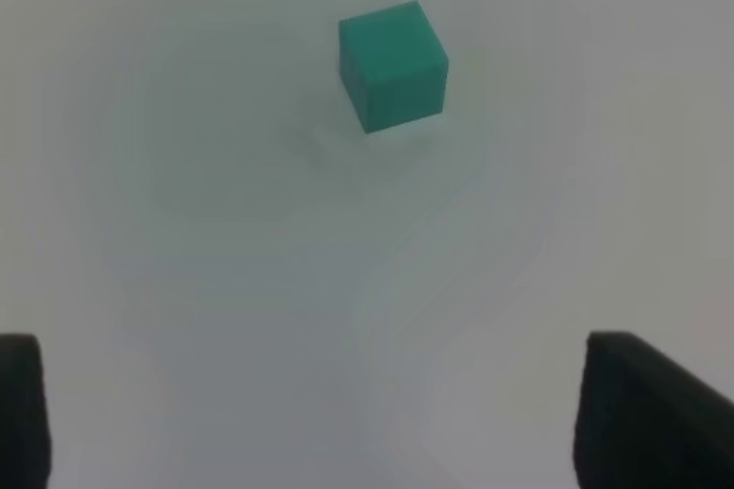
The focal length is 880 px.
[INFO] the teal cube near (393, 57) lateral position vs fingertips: Right by 0.042 m
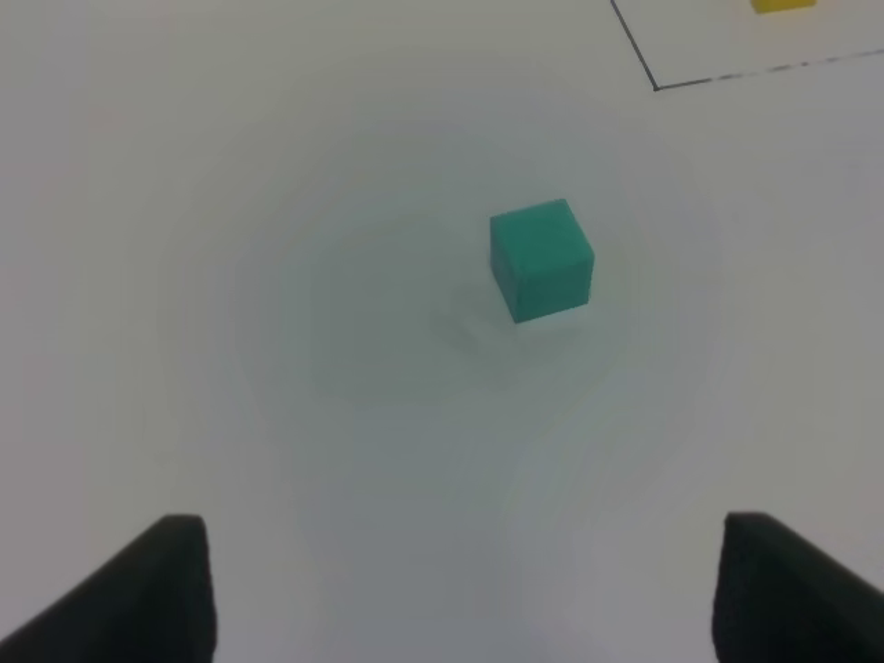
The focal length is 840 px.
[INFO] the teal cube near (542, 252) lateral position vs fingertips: Right by 0.042 m
